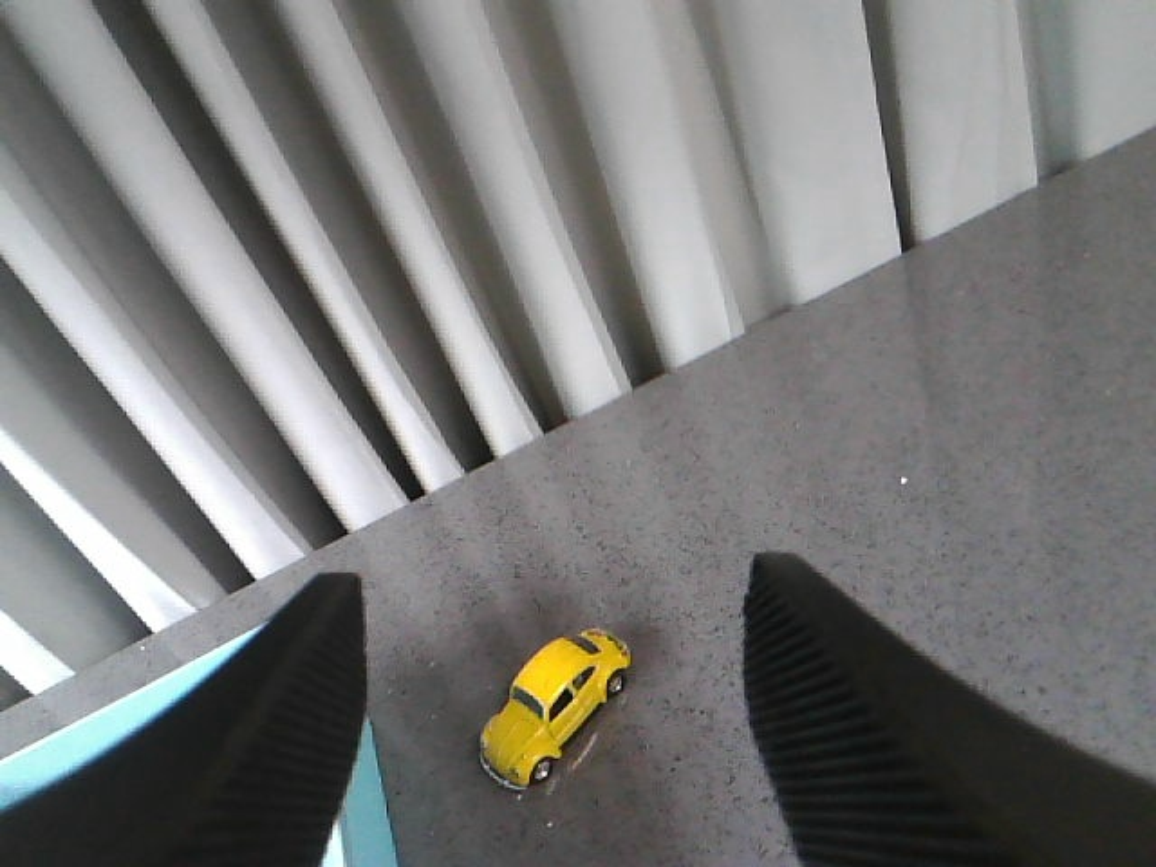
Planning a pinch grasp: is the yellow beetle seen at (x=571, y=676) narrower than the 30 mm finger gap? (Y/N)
N
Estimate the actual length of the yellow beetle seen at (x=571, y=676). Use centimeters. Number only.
11.2
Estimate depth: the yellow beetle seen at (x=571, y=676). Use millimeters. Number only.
549
